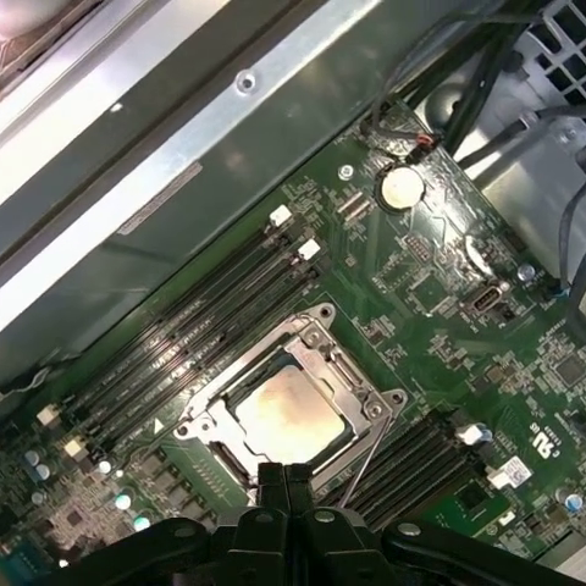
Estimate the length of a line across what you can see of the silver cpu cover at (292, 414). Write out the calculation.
Physical size ≈ 7.6 cm
Edges: (242, 355), (340, 472)
Size in the image = √((340 − 242)² + (472 − 355)²) = 153 px
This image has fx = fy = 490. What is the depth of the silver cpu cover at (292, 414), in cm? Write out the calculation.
Distance from the camera = focal length × physical size / size in the image = 490 × 7.6 / 153 = 24.3 cm
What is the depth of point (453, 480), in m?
0.234
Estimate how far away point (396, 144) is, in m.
0.237
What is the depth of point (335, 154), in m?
0.238
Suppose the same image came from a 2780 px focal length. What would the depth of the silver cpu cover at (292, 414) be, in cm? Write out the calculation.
Distance from the camera = focal length × physical size / size in the image = 2780 × 7.6 / 153 = 138.1 cm
